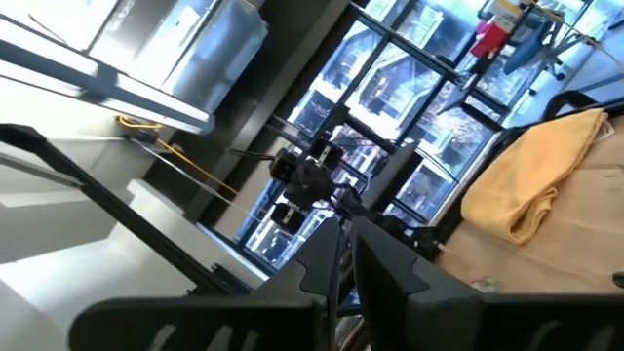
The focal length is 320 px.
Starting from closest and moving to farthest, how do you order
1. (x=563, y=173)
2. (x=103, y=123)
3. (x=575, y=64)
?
(x=563, y=173) < (x=103, y=123) < (x=575, y=64)

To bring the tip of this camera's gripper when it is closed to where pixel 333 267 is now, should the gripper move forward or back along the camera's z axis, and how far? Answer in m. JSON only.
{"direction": "back", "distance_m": 0.038}

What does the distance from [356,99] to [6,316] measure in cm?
335.2

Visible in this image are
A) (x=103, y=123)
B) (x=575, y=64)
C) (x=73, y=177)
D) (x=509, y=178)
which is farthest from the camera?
(x=575, y=64)

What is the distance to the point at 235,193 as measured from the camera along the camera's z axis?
337.7cm

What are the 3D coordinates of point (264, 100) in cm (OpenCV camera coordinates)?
(-51.7, -74.6, 310.3)

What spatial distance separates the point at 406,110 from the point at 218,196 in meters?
2.214

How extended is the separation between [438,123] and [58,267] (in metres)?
3.690

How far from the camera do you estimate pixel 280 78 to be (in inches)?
121.50

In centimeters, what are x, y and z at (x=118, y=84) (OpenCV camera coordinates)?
(-87.8, -40.9, 138.3)

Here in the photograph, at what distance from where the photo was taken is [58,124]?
2.082 metres

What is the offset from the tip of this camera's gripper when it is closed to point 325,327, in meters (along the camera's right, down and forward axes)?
(-0.009, 0.007, -0.056)

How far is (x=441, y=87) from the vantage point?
3.407m

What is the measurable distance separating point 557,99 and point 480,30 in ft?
6.444

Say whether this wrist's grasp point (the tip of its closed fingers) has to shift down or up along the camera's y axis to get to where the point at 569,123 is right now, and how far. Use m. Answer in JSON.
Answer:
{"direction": "up", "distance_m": 0.106}

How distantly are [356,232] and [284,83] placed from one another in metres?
3.156

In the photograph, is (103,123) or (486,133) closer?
(103,123)

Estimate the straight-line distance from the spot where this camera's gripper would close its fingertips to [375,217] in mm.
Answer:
631

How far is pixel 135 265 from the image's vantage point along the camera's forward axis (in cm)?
293.0

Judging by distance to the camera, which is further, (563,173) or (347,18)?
(347,18)

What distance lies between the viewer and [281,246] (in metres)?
3.637

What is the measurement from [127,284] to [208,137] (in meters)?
1.489

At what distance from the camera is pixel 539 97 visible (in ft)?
9.961

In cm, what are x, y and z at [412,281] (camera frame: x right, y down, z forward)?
(1.9, 2.1, 6.3)

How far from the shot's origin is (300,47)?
10.055 feet

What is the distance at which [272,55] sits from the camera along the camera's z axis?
10.100 ft

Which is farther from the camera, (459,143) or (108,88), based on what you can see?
(459,143)
